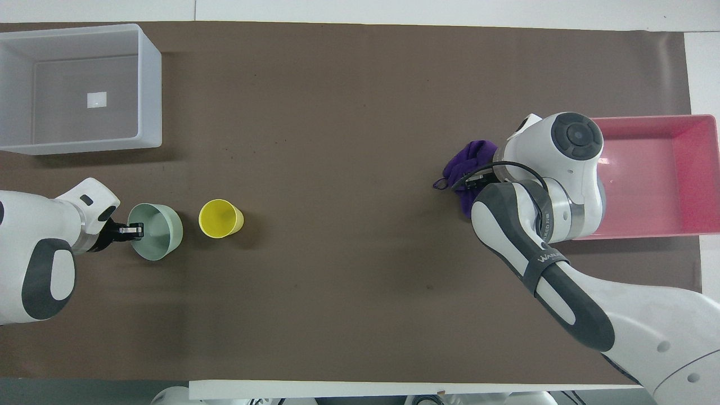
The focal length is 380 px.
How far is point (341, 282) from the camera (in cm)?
83.8
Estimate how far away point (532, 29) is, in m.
0.885
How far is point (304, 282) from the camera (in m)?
0.840
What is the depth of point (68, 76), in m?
0.879
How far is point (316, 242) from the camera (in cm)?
84.4
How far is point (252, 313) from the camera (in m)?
0.836
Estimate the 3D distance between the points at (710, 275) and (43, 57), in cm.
157.5
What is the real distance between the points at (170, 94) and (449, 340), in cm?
82.7
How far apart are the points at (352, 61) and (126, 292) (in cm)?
71.1
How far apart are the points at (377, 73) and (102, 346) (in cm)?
84.2
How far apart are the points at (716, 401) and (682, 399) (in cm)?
2.6
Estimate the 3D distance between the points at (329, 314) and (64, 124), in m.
0.733
